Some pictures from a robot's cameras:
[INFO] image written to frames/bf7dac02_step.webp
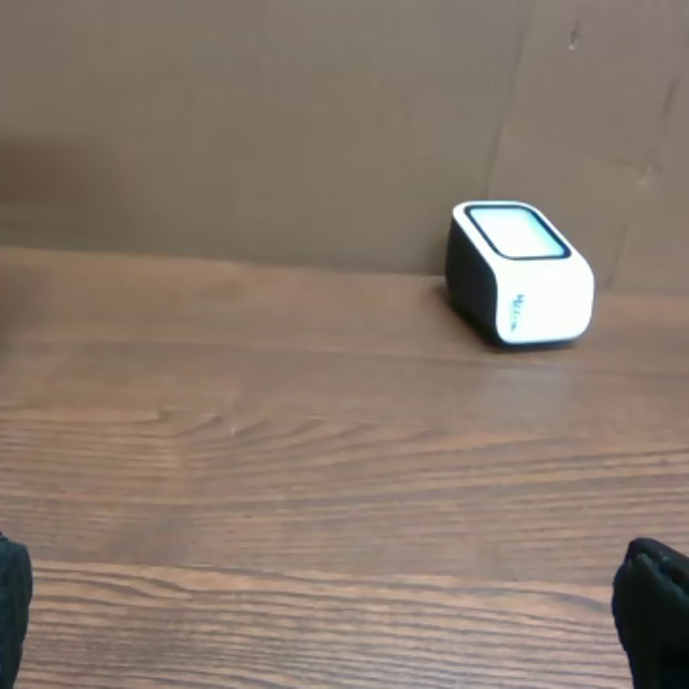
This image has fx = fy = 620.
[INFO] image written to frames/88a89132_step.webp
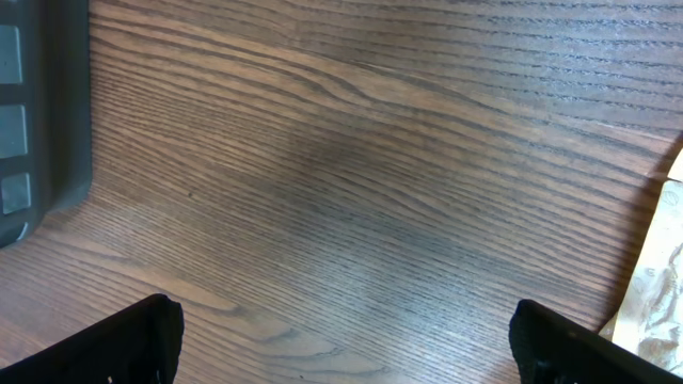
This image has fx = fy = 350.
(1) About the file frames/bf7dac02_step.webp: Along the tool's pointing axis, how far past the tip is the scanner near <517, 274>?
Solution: About 38.5 cm along the axis.
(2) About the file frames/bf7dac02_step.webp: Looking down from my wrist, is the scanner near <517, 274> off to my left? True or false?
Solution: False.
